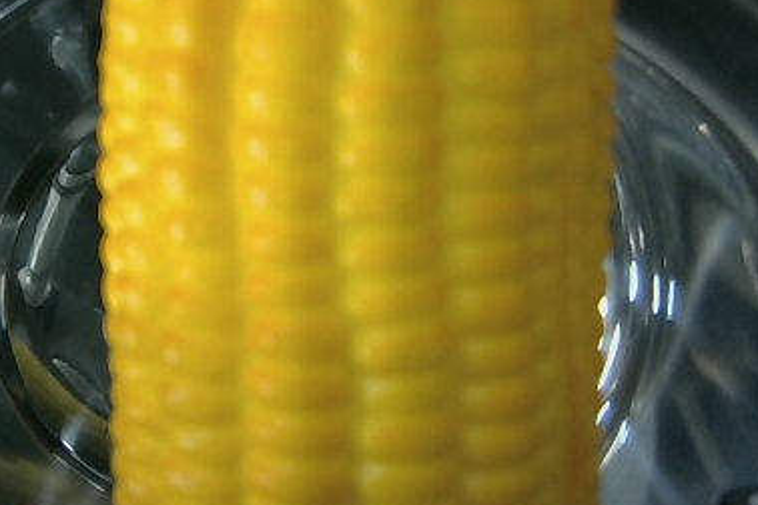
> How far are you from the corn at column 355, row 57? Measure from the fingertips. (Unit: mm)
About 97 mm
